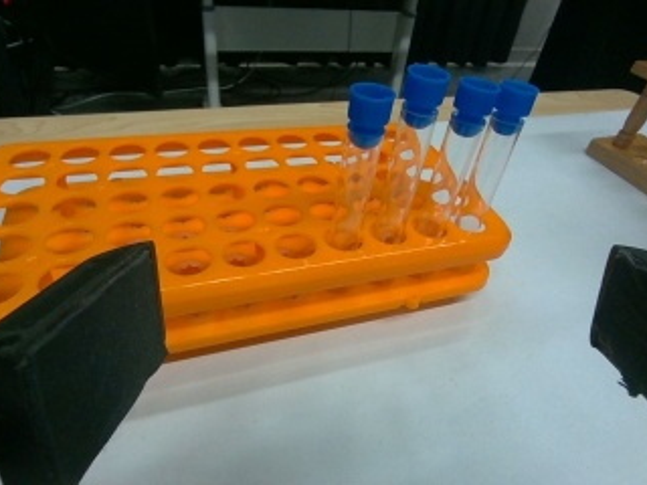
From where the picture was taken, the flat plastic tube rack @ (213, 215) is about 203 mm away.
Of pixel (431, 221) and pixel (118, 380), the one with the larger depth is pixel (431, 221).
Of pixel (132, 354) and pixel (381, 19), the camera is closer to pixel (132, 354).
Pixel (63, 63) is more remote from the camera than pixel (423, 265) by 1496 mm.
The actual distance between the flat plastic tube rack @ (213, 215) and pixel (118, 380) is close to 134 mm.
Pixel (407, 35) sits 1680 mm from the camera.
